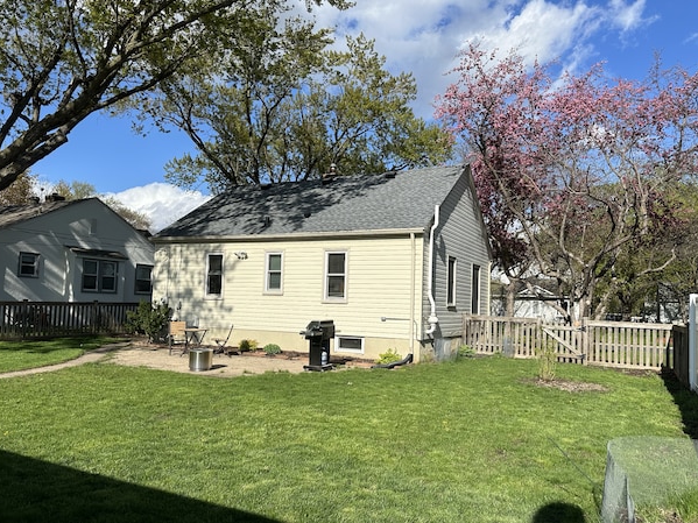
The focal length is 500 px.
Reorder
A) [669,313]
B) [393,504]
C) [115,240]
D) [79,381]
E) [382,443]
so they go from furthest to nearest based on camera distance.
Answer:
[669,313] → [115,240] → [79,381] → [382,443] → [393,504]

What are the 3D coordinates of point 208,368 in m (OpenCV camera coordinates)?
(-3.00, 2.28, 10.73)

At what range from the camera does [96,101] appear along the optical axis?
14947mm

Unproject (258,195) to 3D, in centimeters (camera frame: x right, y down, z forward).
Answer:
(-329, -241, 1826)

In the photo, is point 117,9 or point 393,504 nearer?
point 393,504

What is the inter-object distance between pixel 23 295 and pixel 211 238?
1040 centimetres

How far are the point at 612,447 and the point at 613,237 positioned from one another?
1507cm

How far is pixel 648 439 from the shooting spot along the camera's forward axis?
141 inches

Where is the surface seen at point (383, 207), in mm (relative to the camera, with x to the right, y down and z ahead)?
(996, -1522, 14235)

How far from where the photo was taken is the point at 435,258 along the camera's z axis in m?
13.3

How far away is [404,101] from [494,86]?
8901mm

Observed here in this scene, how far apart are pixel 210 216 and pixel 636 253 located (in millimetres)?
19066

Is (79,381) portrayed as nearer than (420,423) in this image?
No

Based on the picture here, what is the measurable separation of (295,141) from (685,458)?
27.5 metres

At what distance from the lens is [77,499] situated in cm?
387

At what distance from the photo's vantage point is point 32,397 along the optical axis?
24.5ft

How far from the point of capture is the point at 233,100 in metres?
26.3

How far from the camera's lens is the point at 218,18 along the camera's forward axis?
1497 cm

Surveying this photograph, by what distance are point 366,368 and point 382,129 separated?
1915cm

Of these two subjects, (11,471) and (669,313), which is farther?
(669,313)

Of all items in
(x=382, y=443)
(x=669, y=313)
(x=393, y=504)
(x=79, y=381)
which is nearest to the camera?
(x=393, y=504)

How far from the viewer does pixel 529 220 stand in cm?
2002

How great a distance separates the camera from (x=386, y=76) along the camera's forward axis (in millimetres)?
26376
